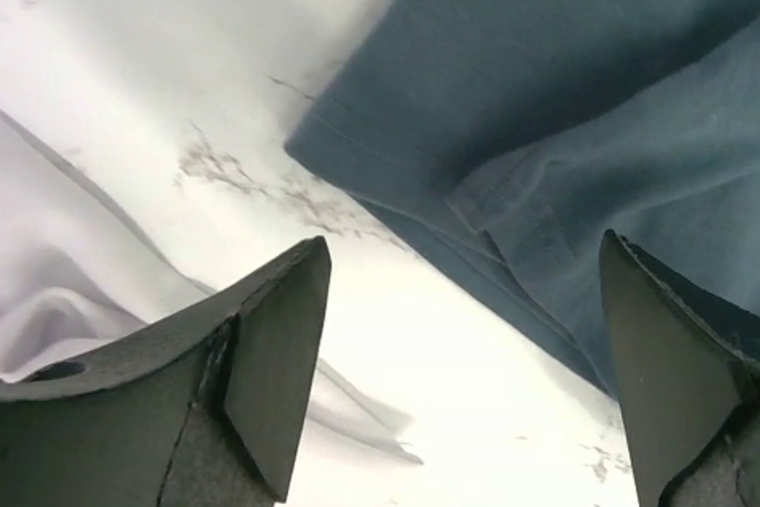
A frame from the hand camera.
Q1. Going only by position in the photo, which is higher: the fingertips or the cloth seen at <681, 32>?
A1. the cloth seen at <681, 32>

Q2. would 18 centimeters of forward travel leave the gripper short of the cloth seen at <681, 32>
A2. no

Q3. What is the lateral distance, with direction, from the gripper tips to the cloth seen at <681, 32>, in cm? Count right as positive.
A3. 6.7

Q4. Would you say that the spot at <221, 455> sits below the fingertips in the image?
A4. yes

